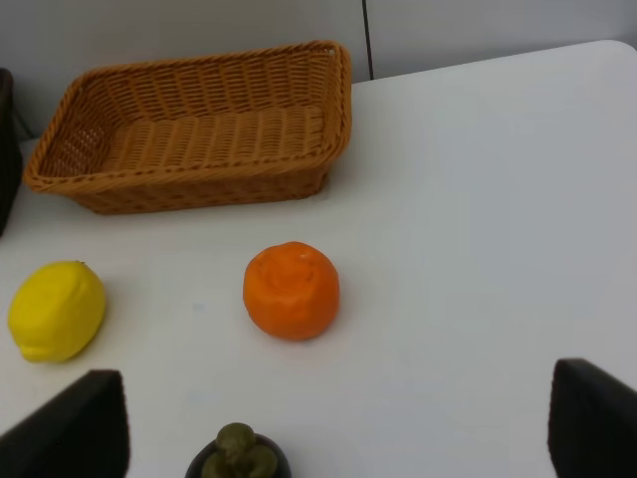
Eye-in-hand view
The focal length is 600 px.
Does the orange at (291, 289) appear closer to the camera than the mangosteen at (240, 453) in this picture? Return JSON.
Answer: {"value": false}
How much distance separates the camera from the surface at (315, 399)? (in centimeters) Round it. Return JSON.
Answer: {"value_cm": 41}
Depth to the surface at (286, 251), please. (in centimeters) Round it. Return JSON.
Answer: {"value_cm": 44}
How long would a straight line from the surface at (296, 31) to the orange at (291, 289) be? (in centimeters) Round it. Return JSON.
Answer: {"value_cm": 35}
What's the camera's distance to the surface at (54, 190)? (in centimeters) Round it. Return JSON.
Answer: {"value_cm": 51}
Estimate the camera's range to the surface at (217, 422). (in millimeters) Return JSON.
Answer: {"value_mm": 414}
